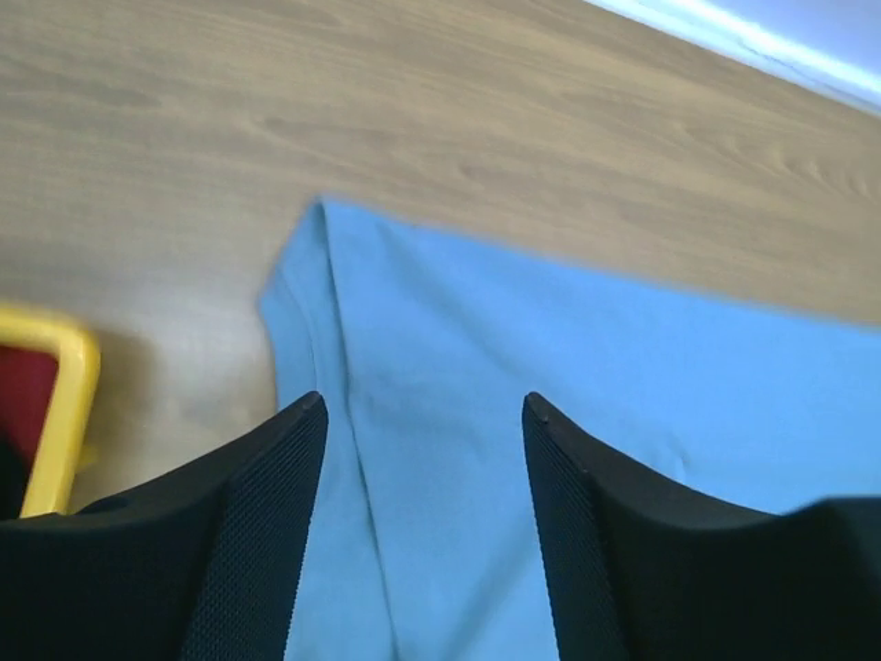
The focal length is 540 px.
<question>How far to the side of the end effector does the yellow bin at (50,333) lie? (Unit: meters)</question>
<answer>Roughly 0.155 meters left.</answer>
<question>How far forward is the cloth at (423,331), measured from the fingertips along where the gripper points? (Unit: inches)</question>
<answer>About 4.9 inches.</answer>
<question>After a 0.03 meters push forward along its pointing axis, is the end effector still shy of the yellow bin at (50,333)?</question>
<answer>Yep.</answer>
